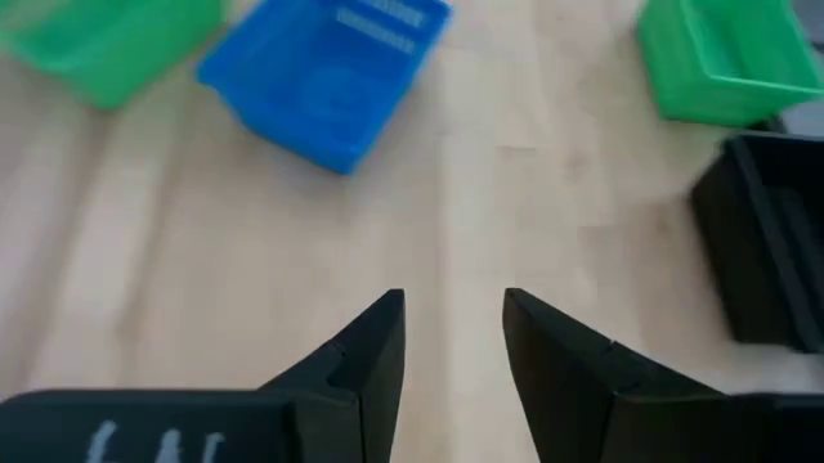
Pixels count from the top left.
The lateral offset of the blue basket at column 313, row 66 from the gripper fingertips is 3.6 inches left.
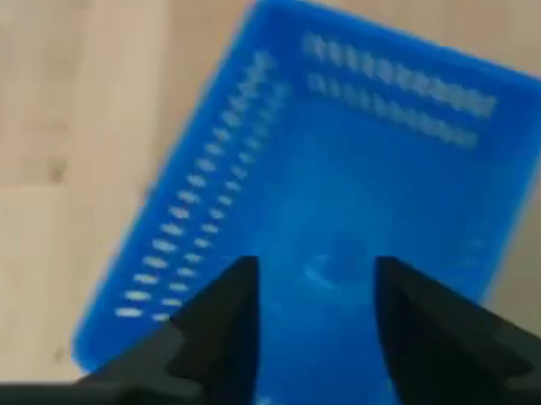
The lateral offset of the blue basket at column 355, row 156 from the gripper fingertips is 1.1 inches right.
